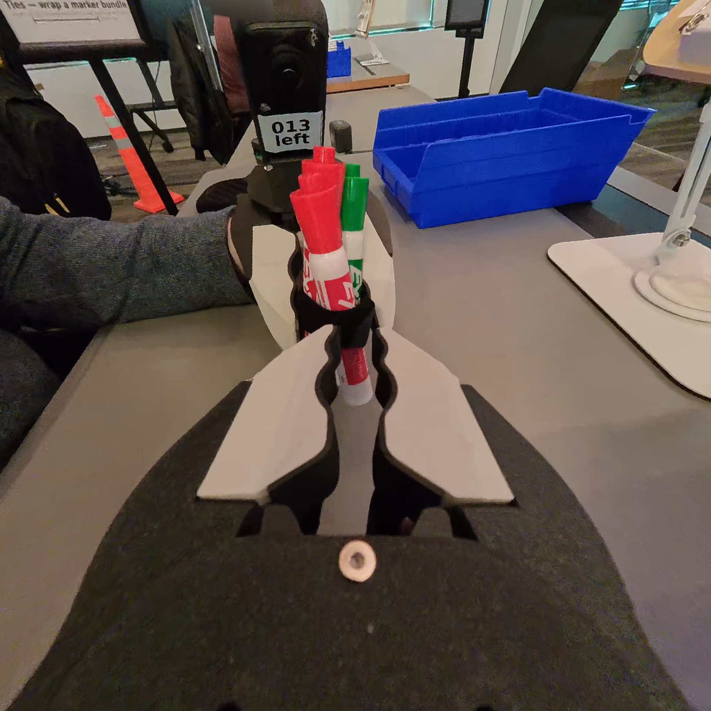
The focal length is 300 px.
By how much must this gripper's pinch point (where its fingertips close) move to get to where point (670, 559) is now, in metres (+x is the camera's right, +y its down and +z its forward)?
(0.162, 0.116, 0.012)

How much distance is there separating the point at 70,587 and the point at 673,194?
75.3 cm

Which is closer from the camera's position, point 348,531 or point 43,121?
point 348,531

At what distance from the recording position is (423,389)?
0.09 m

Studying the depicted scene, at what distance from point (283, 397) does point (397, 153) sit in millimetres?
554

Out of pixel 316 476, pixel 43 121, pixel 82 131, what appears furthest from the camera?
pixel 82 131

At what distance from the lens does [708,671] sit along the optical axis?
128 millimetres

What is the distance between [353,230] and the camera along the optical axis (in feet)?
0.47

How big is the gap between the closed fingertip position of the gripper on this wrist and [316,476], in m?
0.08

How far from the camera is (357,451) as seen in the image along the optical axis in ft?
0.67

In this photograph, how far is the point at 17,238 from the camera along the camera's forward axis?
0.27 meters

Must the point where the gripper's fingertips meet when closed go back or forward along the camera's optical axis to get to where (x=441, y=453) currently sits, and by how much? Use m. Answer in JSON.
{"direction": "back", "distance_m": 0.071}

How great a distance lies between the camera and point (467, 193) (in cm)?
38.2

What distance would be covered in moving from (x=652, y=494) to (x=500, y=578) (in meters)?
0.20

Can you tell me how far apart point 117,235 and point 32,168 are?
1221mm

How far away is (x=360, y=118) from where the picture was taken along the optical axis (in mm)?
1077

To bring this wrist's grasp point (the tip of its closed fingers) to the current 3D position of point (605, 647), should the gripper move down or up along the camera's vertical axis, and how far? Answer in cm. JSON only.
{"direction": "down", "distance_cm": 5.1}

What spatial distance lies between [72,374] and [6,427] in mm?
61

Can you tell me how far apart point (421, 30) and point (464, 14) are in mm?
3436

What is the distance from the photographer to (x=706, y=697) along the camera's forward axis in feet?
0.41

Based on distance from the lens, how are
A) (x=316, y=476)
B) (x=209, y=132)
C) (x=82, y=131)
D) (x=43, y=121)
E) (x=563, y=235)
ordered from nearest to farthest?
(x=316, y=476), (x=563, y=235), (x=43, y=121), (x=209, y=132), (x=82, y=131)

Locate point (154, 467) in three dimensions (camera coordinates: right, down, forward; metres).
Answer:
(-0.045, 0.025, 0.067)

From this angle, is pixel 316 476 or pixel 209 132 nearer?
pixel 316 476

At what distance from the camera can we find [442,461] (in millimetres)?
70

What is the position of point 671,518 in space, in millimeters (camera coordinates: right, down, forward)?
(176, 91, 166)

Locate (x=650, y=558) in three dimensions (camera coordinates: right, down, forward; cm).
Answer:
(15.4, 10.6, 15.5)

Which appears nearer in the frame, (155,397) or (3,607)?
(3,607)
